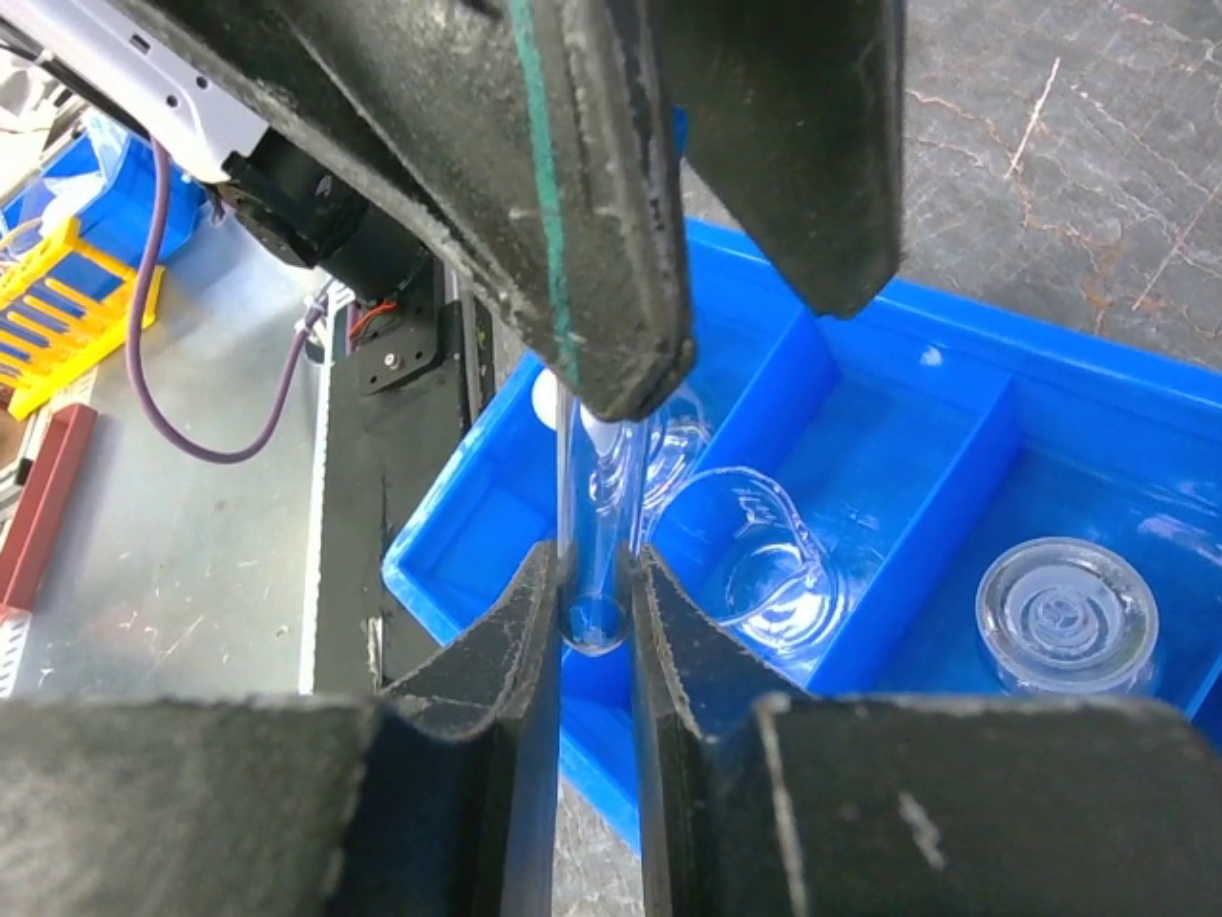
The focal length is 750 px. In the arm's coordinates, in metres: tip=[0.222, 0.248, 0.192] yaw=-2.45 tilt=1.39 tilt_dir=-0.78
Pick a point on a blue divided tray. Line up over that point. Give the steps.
Blue divided tray: pixel (940, 430)
Where the gripper would land: (817, 706)
Gap right in the image ≈ 0.066 m
Gap up in the image ≈ 0.100 m
Image right, in the arm's axes = (cos(yaw), sin(yaw)) = (cos(-2.45), sin(-2.45)) = (-0.770, -0.638)
Image up, in the arm's axes = (-sin(yaw), cos(yaw)) = (0.638, -0.770)
Move = gap right * image right + gap up * image up = 0.066 * (-0.770, -0.638) + 0.100 * (0.638, -0.770) = (0.013, -0.119) m
Goal = tip + move = (0.222, 0.248) + (0.013, -0.119) = (0.235, 0.129) m
Distance to move = sqrt(0.013^2 + (-0.119)^2) = 0.120 m
Lined up before the move (within 0.02 m)? 0.120 >= 0.02, so no
